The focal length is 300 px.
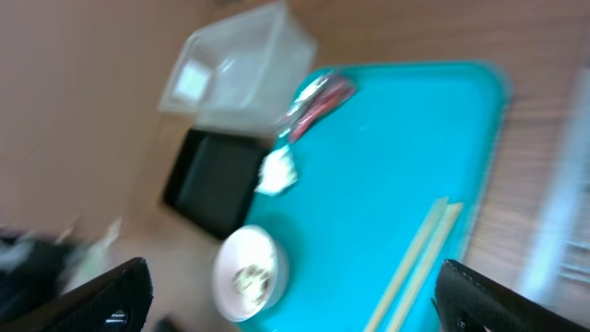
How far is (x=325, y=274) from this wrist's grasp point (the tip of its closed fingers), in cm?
30.9

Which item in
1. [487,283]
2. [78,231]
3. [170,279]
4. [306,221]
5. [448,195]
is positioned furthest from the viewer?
[78,231]

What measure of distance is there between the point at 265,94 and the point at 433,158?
10.16 inches

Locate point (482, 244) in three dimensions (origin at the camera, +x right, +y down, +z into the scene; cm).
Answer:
(18.5, 7.8, 28.8)

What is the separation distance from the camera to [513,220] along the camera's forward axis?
27.9cm

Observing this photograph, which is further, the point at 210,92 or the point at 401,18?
the point at 210,92

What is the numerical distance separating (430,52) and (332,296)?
1.112 ft

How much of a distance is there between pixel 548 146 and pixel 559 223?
0.073m

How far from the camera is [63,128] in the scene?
734 mm

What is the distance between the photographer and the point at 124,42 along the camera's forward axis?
2.559ft

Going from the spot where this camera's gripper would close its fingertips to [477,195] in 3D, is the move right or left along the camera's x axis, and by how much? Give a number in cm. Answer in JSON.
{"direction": "right", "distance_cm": 18.2}

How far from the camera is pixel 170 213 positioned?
68.4 centimetres

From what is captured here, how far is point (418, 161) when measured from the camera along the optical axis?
352mm

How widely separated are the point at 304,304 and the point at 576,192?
1.010 feet

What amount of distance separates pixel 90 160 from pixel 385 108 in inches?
30.27

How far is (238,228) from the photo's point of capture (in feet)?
1.611

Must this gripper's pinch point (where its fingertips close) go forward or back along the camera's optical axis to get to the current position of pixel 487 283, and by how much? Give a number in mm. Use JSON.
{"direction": "back", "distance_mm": 21}

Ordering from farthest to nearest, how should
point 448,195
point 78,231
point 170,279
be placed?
point 78,231
point 170,279
point 448,195

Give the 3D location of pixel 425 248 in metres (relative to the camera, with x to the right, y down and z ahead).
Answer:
(0.141, 0.089, 0.316)

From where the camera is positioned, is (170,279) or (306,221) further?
(170,279)

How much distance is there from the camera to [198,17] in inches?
34.93

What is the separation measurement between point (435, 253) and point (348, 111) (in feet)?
0.746

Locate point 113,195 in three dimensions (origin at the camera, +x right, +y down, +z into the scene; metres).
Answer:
(-0.507, 0.086, 0.845)

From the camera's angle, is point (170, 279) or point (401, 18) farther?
point (170, 279)

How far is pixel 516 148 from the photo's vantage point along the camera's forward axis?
29.6 centimetres

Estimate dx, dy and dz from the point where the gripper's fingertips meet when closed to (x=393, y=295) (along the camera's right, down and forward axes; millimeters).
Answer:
(109, 107, 227)

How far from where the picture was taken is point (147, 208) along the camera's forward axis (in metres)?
0.767
